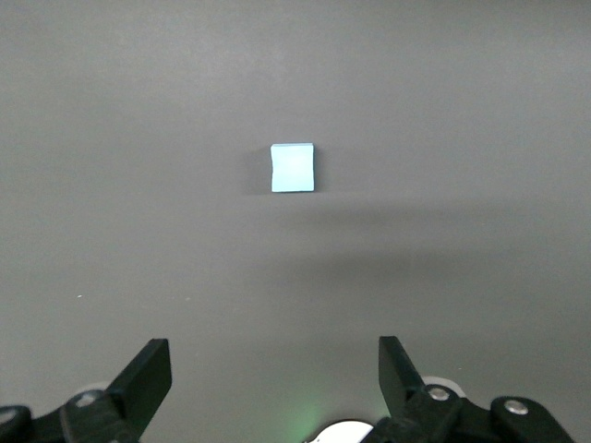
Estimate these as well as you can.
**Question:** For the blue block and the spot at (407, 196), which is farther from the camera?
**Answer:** spot at (407, 196)

